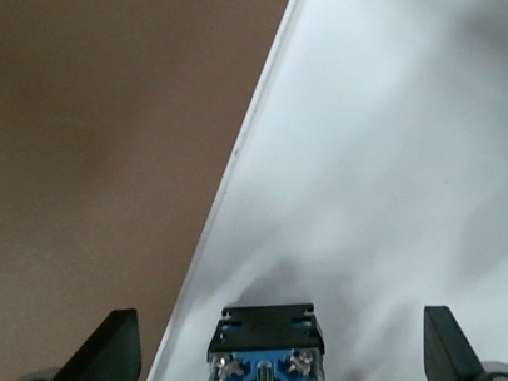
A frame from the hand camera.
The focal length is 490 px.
How would you describe where the button located at (267, 362) is, relative to the fingers, on all three gripper axes? Report lengths in metres.
Answer: 0.004m left, 0.010m down, 0.012m back
